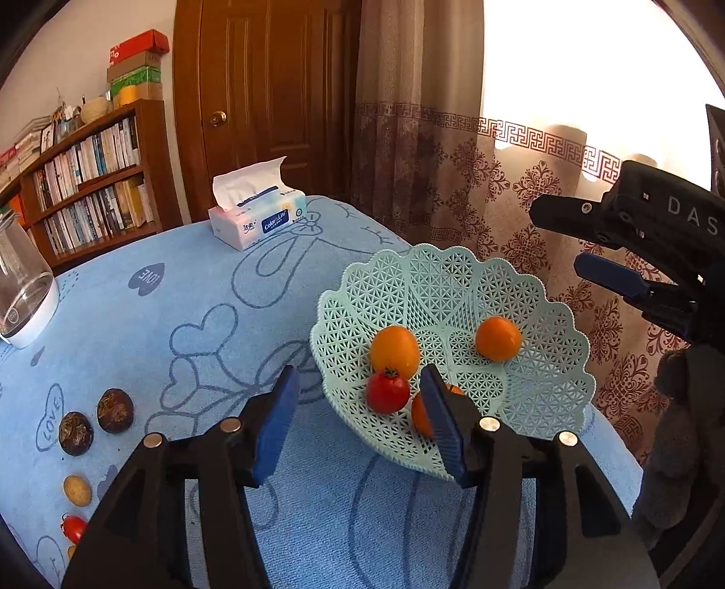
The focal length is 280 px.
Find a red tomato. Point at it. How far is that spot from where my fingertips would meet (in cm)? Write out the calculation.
Where the fingertips would meet: at (359, 371), depth: about 13.1 cm
Red tomato: at (385, 392), depth: about 17.1 cm
Forward = object depth - fingertip depth = 17.1 - 13.1 = 4.0 cm
Right of the fingertips: about 1.7 cm
Down from the fingertips: about 2.5 cm
Straight-line distance = sqrt(forward^2 + right^2 + down^2) = sqrt(4.0^2 + 1.7^2 + 2.5^2) = 5.0 cm
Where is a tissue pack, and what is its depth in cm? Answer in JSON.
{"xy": [258, 218], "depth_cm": 35.4}
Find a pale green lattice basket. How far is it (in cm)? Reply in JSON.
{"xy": [534, 290], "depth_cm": 22.7}
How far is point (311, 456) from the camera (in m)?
0.161
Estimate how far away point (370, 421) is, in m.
0.162
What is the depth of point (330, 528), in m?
0.123
